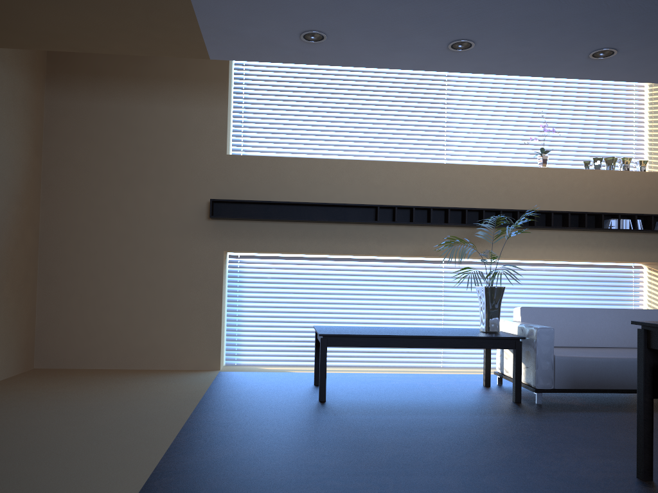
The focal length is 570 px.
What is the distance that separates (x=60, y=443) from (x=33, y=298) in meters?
3.30

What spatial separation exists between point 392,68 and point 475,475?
11.7 feet

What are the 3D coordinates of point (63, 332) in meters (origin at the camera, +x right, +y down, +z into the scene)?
(-3.04, 0.82, 6.51)

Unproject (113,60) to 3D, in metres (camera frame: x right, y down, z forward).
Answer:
(-2.51, -2.34, 6.64)

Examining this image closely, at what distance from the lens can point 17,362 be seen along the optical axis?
6047 mm

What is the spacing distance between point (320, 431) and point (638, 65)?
4141 millimetres

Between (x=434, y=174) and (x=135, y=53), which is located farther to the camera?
(x=434, y=174)

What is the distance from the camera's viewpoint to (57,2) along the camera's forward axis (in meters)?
4.07

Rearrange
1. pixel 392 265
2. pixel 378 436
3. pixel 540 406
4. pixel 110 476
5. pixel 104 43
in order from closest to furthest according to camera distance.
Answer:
pixel 110 476 → pixel 378 436 → pixel 104 43 → pixel 540 406 → pixel 392 265

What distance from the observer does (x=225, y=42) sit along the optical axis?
471cm

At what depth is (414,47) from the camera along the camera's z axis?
4706 millimetres

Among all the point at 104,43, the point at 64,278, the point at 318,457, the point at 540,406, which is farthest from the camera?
the point at 64,278

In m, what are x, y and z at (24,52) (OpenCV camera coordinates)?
(-3.23, -2.21, 6.03)

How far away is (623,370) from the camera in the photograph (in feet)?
17.2

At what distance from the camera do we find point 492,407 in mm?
5002

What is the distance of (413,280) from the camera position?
284 inches

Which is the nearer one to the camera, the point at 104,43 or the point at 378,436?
the point at 378,436

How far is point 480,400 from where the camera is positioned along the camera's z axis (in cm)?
526

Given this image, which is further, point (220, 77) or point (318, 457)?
point (220, 77)

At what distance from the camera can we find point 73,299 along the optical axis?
653cm

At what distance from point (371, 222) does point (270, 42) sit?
2.56 metres

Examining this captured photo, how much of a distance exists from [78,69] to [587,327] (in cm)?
637

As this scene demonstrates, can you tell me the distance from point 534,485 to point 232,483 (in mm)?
1623
